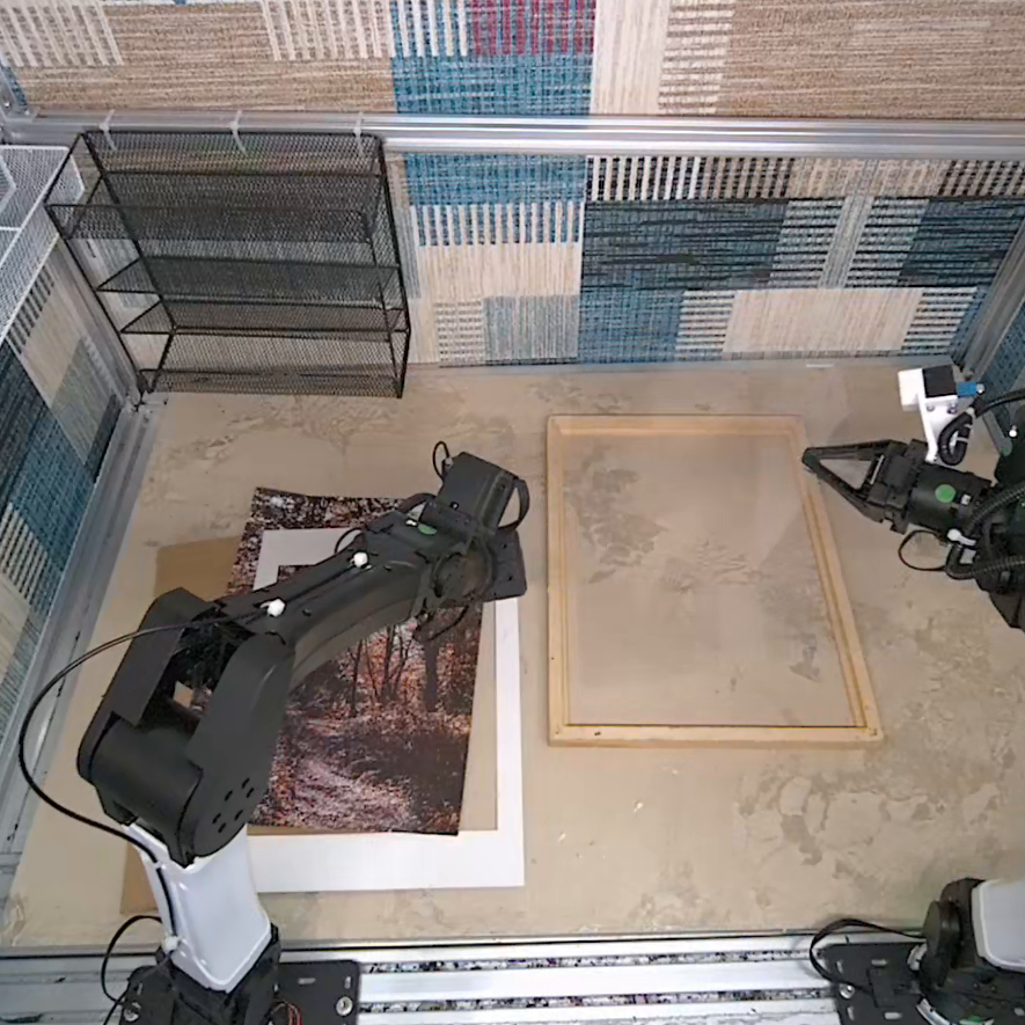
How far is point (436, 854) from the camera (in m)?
0.825
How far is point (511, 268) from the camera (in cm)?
115.4
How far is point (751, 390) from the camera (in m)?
1.218
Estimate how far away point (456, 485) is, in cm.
75.6
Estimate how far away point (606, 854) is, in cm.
82.7
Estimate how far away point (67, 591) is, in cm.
107.6
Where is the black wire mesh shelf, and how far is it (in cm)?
(231, 263), 112.7 cm
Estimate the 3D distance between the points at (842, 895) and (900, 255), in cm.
77.4
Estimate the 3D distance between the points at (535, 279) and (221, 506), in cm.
49.8
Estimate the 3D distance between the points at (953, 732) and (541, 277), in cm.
71.6
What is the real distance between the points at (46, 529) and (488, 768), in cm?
61.2
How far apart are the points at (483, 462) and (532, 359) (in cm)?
52.8
